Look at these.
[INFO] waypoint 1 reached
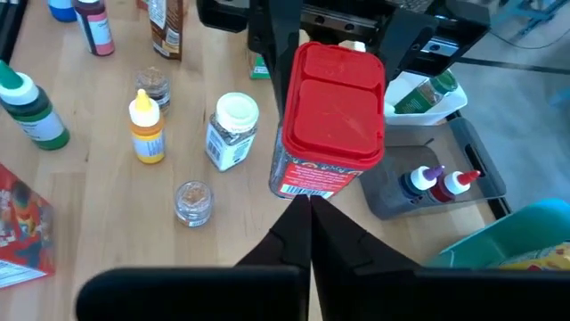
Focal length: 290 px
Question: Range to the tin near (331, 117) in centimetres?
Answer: 13.2 cm

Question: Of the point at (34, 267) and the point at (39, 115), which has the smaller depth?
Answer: The point at (34, 267)

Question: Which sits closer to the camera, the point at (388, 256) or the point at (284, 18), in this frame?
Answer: The point at (388, 256)

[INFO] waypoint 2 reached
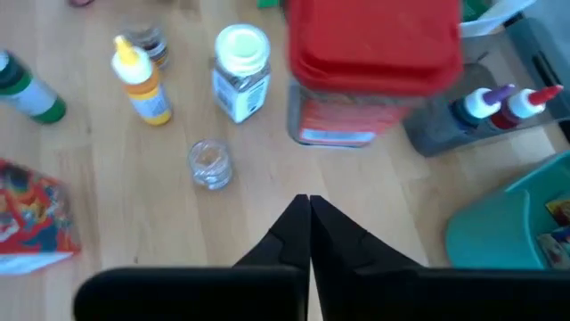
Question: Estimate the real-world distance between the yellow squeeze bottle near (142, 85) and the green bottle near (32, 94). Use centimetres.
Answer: 10.6 cm

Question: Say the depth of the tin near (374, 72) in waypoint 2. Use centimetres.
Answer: 7.7 cm

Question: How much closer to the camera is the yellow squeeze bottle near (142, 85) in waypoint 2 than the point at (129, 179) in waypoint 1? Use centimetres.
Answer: 9.4 cm

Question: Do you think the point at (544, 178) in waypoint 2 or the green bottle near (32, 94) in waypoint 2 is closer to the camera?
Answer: The green bottle near (32, 94) in waypoint 2

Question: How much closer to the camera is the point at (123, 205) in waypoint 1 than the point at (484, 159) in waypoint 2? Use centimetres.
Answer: 5.7 cm

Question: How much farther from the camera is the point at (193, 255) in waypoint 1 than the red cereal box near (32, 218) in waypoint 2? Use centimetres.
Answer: 11.1 cm

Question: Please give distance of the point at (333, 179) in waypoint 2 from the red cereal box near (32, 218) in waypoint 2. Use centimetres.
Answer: 27.5 cm

